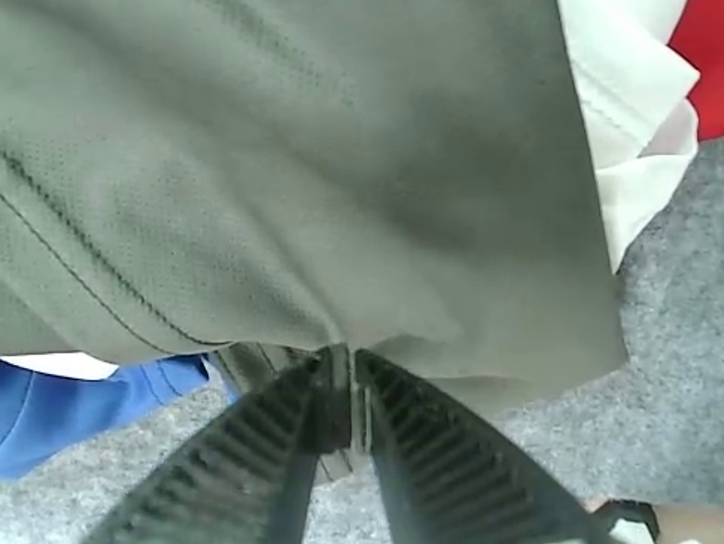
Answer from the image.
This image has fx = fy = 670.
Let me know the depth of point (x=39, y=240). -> 14.8 centimetres
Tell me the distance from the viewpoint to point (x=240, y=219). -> 15.8 centimetres
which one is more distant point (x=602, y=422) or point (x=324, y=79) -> point (x=602, y=422)
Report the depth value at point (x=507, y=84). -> 11.7 centimetres
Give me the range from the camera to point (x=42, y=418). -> 19.5 centimetres
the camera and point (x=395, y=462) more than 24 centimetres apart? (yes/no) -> no
